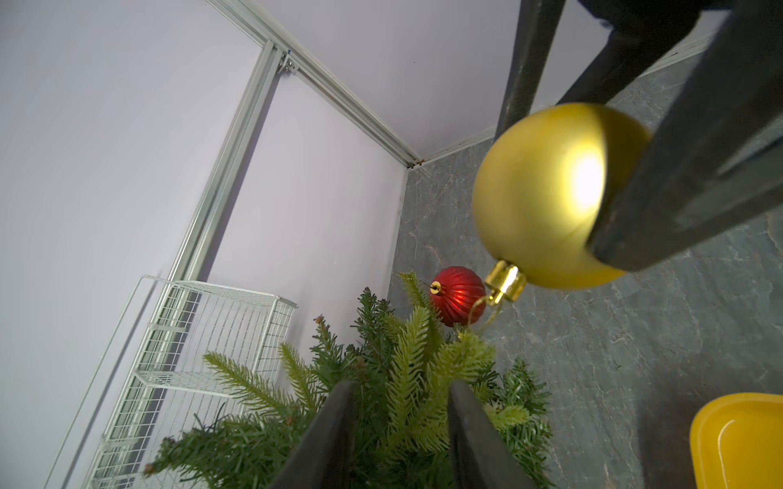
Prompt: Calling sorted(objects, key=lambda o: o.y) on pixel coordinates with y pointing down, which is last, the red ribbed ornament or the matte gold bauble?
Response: the red ribbed ornament

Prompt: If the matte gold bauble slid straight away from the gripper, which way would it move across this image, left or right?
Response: right

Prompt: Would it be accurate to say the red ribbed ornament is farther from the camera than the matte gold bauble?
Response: yes

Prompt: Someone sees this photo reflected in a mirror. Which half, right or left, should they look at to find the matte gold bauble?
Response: left

